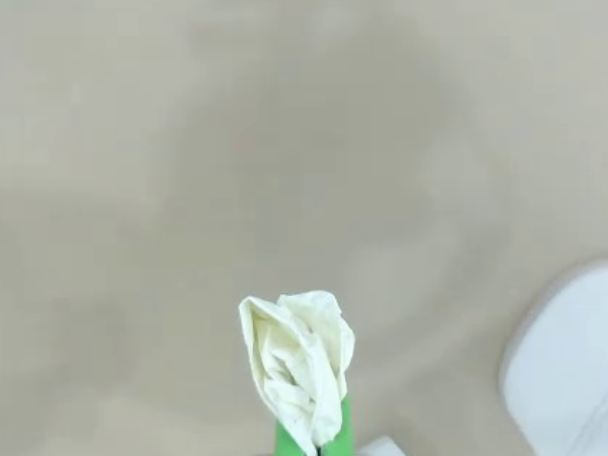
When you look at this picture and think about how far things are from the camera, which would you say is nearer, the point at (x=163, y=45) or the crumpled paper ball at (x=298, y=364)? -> The crumpled paper ball at (x=298, y=364) is nearer.
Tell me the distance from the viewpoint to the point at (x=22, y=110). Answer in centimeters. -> Depth: 23.5 cm.
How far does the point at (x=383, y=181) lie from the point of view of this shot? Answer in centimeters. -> Close to 26.5 cm.
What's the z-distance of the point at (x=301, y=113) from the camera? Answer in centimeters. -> Around 25.1 cm.
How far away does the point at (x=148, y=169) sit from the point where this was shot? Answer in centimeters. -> 25.2 cm or so.
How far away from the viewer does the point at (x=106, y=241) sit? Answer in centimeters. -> I'd say 26.2 cm.
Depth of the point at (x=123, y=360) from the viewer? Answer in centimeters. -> The point at (x=123, y=360) sits about 28.5 cm away.
